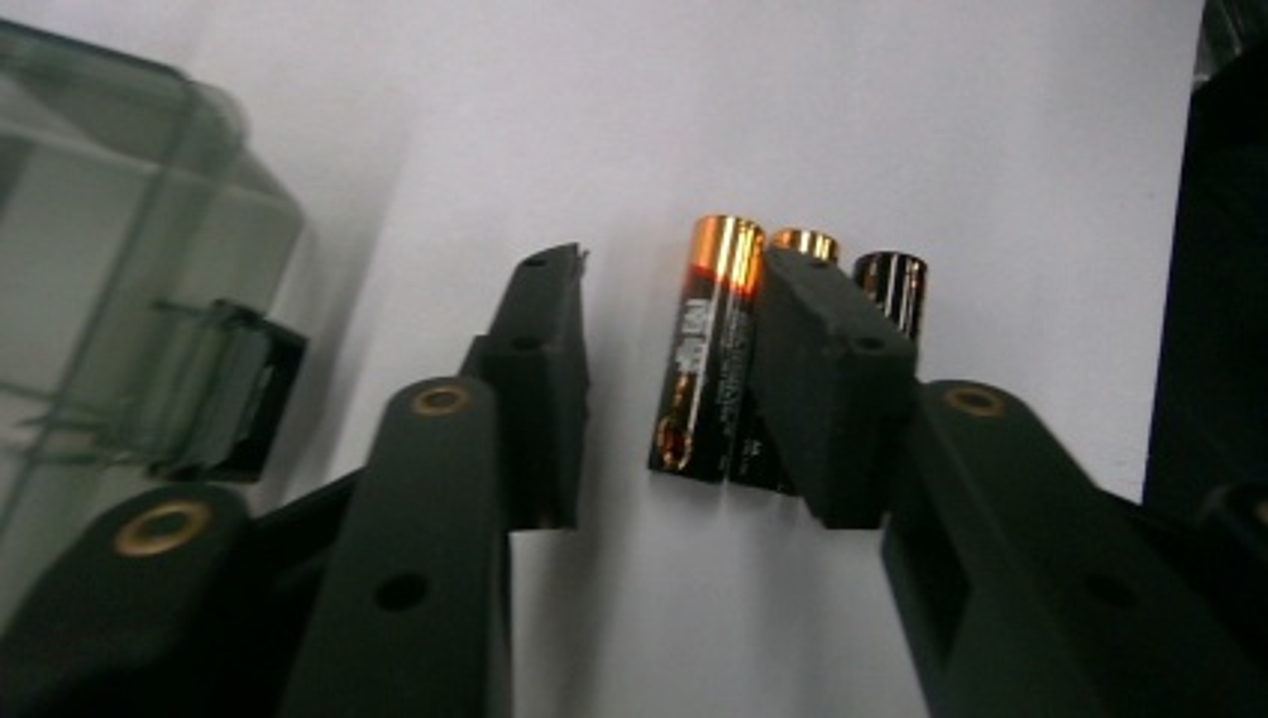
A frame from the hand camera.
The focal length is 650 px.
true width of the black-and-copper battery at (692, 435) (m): 0.014
